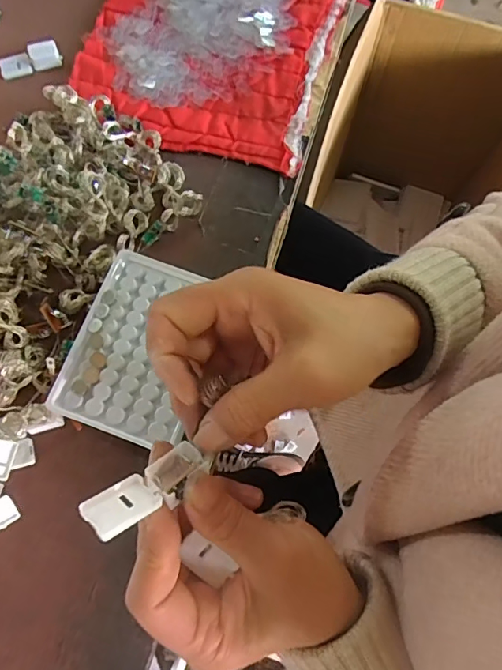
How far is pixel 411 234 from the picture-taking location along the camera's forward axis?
1.08m

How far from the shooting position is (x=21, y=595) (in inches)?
12.35

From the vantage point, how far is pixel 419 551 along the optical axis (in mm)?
246

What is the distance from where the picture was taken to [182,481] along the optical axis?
0.646 feet

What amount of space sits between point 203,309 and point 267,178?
0.798 feet

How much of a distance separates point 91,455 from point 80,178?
21.3 cm

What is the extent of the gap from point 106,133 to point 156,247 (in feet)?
0.34

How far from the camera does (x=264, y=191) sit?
40.7 centimetres

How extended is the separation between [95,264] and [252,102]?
20.6 cm

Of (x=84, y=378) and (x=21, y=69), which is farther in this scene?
(x=21, y=69)

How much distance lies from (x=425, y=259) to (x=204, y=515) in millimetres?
178

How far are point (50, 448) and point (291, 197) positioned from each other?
282 millimetres

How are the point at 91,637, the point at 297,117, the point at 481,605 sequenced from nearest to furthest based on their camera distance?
1. the point at 481,605
2. the point at 91,637
3. the point at 297,117

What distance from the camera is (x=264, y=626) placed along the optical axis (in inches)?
7.93

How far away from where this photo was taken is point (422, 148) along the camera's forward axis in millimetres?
1051

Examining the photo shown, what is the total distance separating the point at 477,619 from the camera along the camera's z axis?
0.642 feet

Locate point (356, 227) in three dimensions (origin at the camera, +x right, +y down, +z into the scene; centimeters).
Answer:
(24.4, -24.7, 108.5)

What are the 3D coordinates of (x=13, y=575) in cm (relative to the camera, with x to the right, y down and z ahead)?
(-16.3, 16.5, 31.7)

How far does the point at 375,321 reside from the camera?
0.716 ft

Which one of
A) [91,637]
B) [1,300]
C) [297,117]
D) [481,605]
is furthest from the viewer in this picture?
[297,117]

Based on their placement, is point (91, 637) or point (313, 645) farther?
point (91, 637)

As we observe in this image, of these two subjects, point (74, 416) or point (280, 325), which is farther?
point (74, 416)

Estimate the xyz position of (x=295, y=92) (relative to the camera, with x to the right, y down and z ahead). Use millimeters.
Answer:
(41, -220, 434)
